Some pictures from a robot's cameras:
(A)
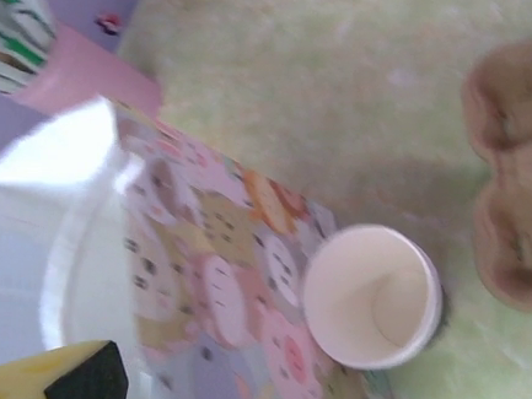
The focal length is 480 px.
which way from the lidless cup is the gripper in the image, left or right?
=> left
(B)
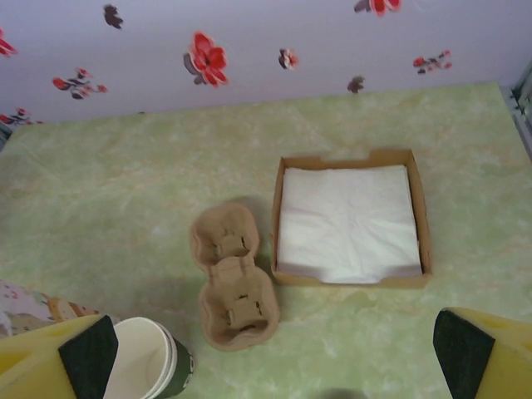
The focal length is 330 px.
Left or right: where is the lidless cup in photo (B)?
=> left
